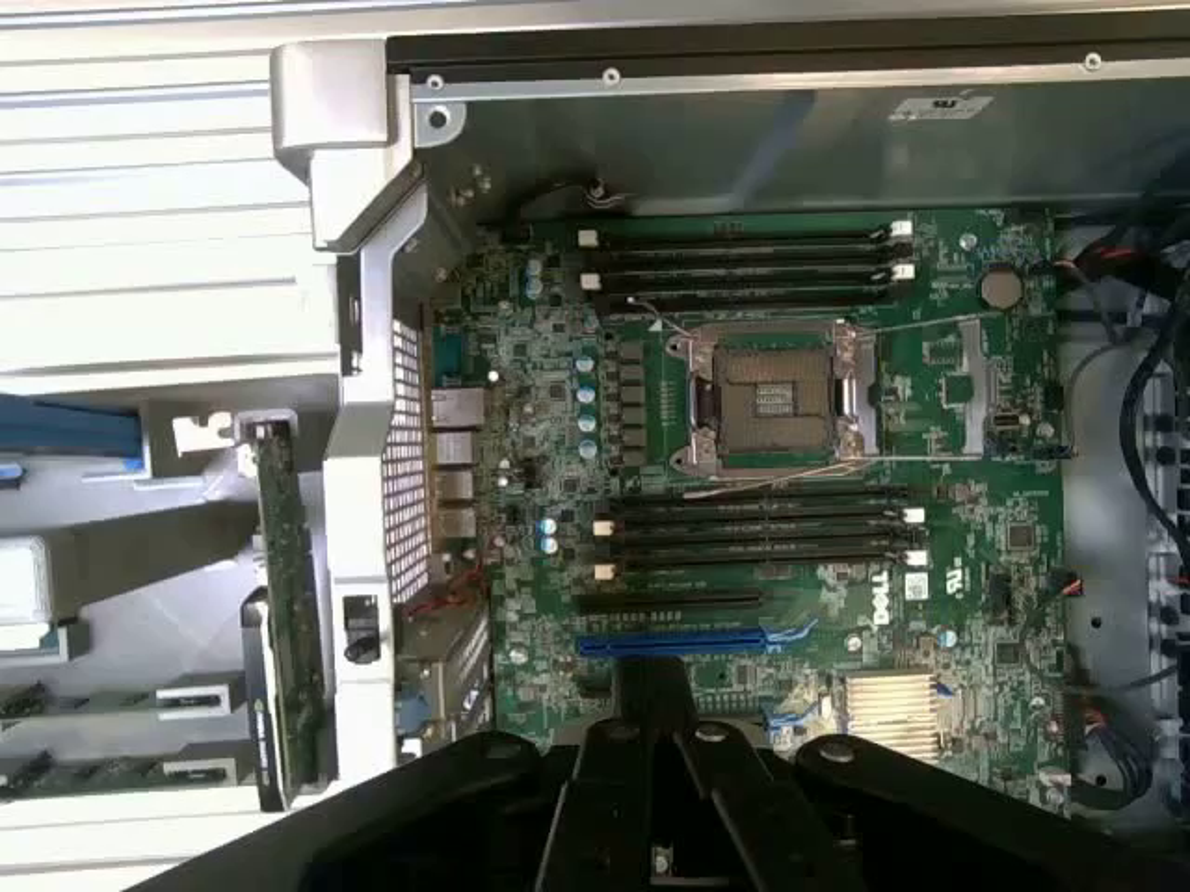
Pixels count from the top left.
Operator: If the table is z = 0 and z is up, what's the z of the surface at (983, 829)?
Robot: 11.1in
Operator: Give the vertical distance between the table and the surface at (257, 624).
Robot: 2.8in
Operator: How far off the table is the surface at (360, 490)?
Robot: 6.4in
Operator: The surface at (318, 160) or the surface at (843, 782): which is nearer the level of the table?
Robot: the surface at (318, 160)
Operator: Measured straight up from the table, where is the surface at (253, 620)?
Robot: 2.8in
